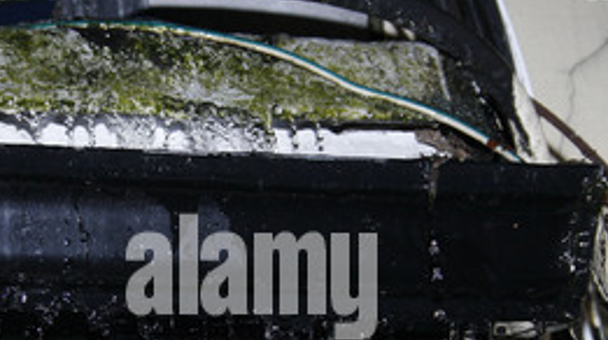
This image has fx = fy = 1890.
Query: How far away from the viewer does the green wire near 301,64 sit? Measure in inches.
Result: 52.4 in
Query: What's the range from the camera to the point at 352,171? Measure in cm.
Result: 122.6 cm
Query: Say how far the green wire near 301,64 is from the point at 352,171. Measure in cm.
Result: 13.6 cm
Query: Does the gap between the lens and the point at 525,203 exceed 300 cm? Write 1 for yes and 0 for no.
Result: 0
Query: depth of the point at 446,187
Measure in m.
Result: 1.234 m
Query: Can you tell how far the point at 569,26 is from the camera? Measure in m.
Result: 1.671 m
